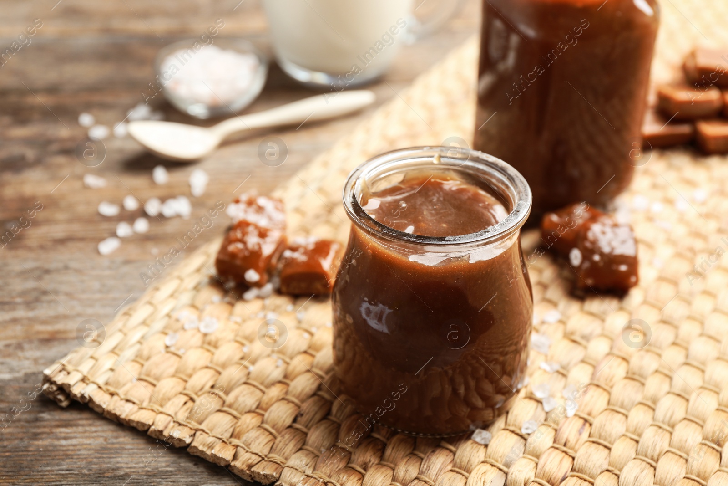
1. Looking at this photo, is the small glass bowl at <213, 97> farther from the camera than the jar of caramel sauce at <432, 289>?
yes
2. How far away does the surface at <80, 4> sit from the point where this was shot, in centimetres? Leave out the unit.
64.5
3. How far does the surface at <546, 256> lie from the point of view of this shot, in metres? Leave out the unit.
0.447
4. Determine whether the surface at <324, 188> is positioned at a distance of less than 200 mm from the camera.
no
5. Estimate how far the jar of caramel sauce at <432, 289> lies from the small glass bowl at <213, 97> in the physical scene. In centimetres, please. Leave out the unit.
23.4
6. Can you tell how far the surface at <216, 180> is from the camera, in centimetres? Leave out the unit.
49.7
